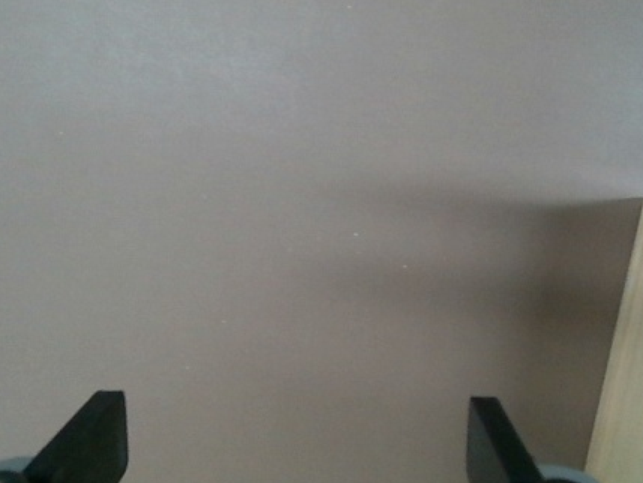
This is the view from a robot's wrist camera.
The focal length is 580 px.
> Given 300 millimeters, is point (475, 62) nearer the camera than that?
No.
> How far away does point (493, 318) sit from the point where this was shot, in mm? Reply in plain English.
The camera sees point (493, 318) at a depth of 669 millimeters.
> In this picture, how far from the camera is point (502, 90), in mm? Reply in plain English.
Looking through the camera, point (502, 90) is about 616 millimeters away.
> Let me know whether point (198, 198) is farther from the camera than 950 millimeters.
No.
